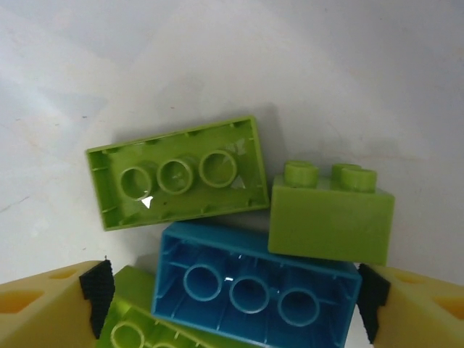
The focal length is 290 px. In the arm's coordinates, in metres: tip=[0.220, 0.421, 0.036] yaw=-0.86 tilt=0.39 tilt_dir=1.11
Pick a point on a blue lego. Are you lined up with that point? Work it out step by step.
Blue lego: at (221, 284)
Going straight down, the gripper lands at: (234, 275)
Offset right in the picture ≈ -0.004 m
Offset up in the picture ≈ -0.002 m
Picture right, in the arm's axes = (cos(yaw), sin(yaw)) = (cos(-0.86), sin(-0.86)) = (0.652, -0.758)
Picture up, in the arm's axes = (-sin(yaw), cos(yaw)) = (0.758, 0.652)
Move = offset right × picture right + offset up × picture up = -0.004 × (0.652, -0.758) + (-0.002) × (0.758, 0.652) = (-0.004, 0.002) m
New position = tip + move = (0.220, 0.421) + (-0.004, 0.002) = (0.216, 0.423) m
Length of the move = √((-0.004)² + 0.002²) = 0.004 m
Lined up (within 0.02 m)? 0.004 < 0.02, so yes
